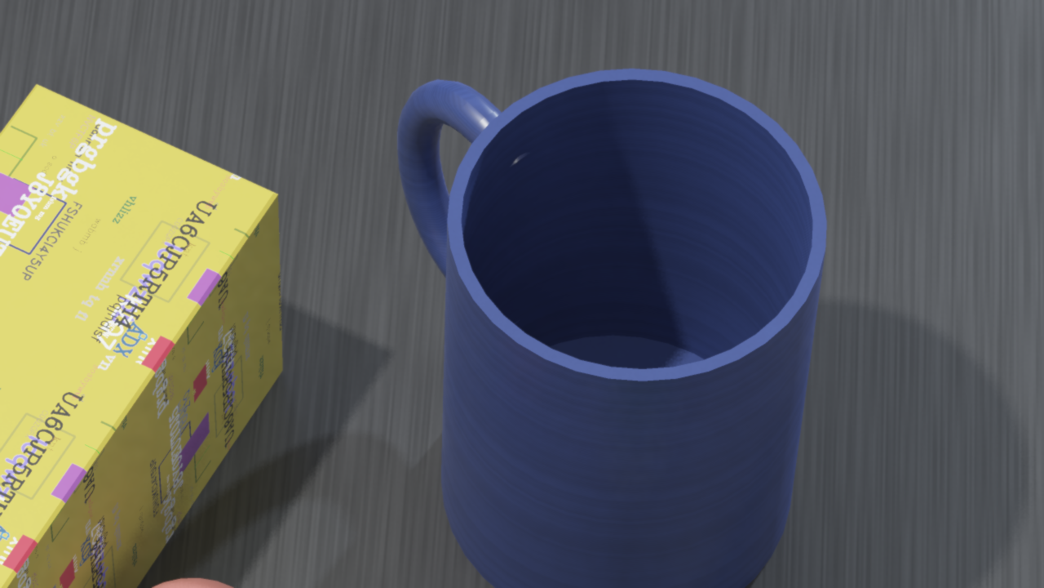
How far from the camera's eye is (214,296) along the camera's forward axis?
42.86 inches

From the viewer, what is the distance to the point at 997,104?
121.1cm

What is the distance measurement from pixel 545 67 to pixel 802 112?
65 mm

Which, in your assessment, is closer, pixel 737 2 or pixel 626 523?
pixel 626 523

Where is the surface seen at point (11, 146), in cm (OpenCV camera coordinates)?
(-11.5, -3.3, 110.5)

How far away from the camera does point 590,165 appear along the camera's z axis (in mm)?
1105

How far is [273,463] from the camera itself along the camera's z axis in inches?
45.14

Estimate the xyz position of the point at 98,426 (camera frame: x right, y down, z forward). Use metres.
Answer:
(-0.092, 0.029, 1.063)

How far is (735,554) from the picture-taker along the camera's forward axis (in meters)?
1.11

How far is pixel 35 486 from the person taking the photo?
1.05 meters

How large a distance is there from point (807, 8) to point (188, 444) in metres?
0.21

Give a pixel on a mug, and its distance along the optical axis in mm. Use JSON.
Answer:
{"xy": [626, 278], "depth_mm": 1144}

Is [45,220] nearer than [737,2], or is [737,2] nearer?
[45,220]

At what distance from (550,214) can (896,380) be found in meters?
0.10

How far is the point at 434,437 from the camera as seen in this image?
3.779 feet

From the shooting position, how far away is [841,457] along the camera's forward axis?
1.15 meters

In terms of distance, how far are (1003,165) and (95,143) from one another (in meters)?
0.23
